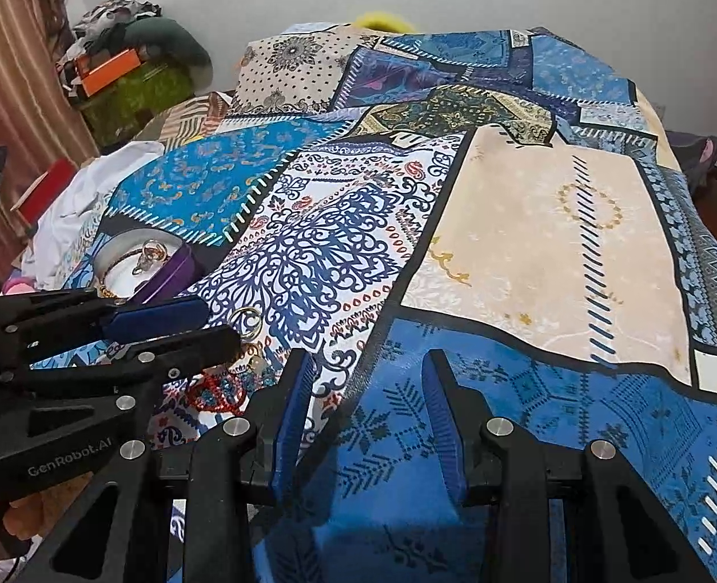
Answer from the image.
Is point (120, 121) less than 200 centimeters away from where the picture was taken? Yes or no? Yes.
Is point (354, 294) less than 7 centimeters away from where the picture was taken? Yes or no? No.
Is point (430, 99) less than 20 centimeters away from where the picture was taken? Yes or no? No.
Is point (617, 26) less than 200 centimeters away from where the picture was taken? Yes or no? Yes.
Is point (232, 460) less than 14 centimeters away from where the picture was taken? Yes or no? Yes.
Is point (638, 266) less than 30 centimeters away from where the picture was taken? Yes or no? Yes.
